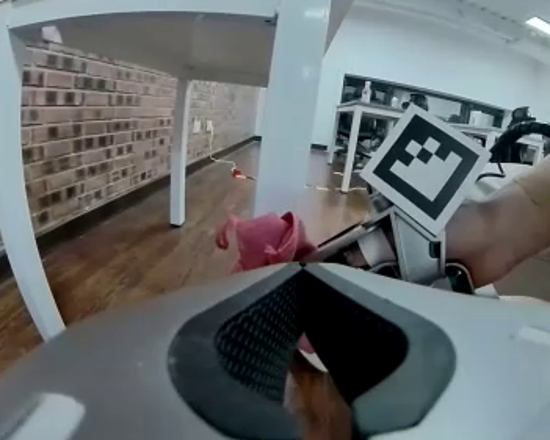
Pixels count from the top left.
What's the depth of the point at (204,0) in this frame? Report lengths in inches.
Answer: 6
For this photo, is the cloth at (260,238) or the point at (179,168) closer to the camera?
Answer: cloth at (260,238)
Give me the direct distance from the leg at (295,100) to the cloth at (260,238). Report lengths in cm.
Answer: 13
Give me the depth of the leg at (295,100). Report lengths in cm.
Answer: 20
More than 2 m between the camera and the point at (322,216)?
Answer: no
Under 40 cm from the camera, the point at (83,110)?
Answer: no
